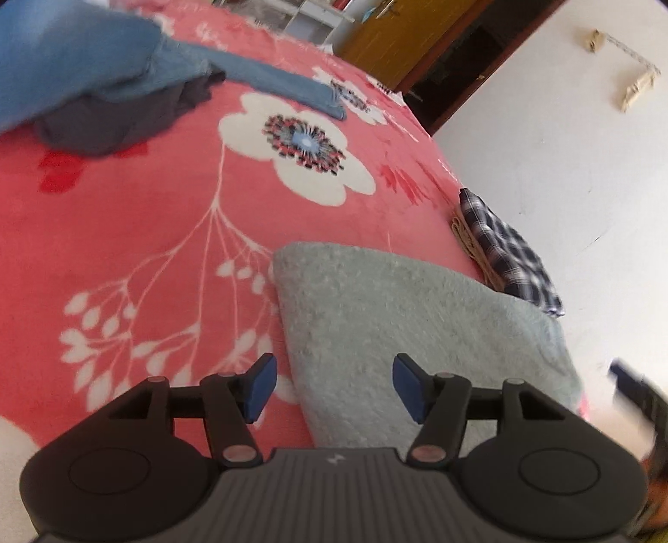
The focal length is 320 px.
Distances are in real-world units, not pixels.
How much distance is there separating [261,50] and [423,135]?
56.0 centimetres

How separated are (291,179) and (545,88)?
1.854 meters

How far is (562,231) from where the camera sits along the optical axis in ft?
4.113

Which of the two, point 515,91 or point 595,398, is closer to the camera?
point 595,398

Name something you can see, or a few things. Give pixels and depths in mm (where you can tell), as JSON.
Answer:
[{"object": "dark garment", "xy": [117, 120], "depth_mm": 229}, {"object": "grey fleece garment", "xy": [417, 335]}, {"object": "plaid garment", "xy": [510, 254], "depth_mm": 505}, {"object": "bed", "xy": [160, 232], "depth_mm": 213}]

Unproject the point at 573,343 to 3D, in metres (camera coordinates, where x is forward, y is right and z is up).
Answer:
(1.139, 1.092, -0.313)

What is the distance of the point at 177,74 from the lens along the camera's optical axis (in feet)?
0.952

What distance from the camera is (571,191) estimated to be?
4.000 feet

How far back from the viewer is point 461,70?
234.0cm

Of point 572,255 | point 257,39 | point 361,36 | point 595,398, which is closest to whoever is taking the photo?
point 257,39

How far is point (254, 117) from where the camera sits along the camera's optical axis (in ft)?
1.291

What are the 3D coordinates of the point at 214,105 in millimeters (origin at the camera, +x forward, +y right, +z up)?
(358, -155, 217)

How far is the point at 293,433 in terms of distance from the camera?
0.174m

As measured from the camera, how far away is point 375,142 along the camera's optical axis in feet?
1.952

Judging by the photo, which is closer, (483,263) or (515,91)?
(483,263)

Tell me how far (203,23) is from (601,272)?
170.5 centimetres

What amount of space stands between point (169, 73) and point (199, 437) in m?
0.366

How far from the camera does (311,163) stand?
400 mm
